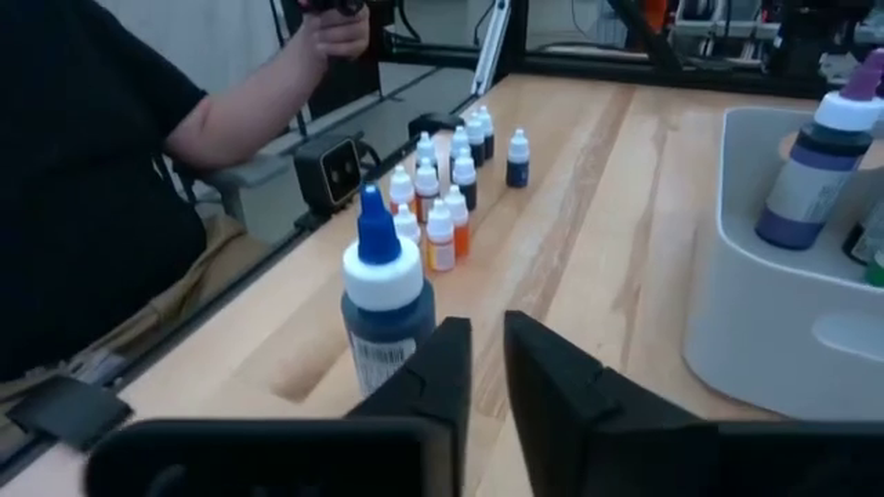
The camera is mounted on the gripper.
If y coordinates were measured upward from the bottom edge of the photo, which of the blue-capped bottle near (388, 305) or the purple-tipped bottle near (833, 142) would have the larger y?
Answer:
the purple-tipped bottle
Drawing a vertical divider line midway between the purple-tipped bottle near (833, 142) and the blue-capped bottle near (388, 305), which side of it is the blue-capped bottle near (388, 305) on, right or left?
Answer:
left
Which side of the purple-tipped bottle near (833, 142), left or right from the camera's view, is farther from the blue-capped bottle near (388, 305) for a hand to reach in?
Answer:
right
